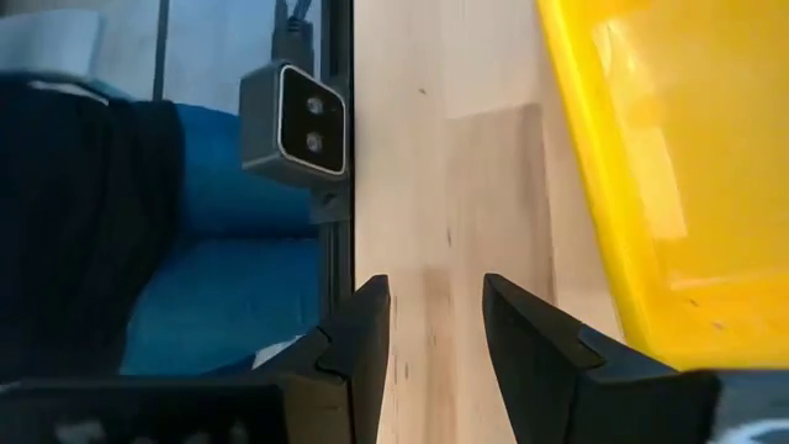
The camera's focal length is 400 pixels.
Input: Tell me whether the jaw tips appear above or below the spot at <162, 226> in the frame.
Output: below
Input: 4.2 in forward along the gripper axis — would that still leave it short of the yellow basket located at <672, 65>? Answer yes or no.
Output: no
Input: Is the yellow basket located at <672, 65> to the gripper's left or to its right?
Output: right
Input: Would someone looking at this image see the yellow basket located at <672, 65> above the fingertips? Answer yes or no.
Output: yes
